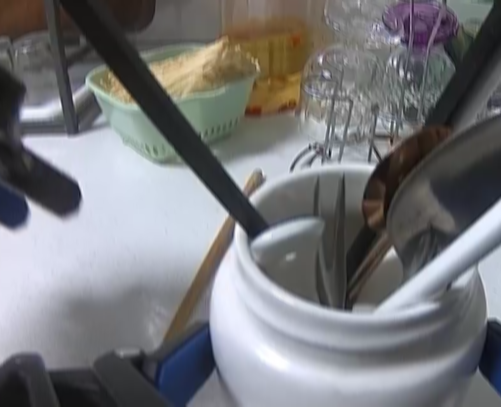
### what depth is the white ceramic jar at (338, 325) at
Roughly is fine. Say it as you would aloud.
eight centimetres

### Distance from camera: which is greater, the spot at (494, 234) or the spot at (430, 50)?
the spot at (430, 50)

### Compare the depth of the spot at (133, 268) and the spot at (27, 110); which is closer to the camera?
the spot at (133, 268)

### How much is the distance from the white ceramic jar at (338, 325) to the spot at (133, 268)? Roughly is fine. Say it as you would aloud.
twenty-three centimetres

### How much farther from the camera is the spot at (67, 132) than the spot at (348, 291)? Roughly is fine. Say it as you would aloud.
thirty-five centimetres

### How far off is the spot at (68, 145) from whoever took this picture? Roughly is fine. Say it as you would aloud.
forty-four centimetres

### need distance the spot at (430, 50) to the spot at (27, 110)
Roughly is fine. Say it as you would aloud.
forty centimetres

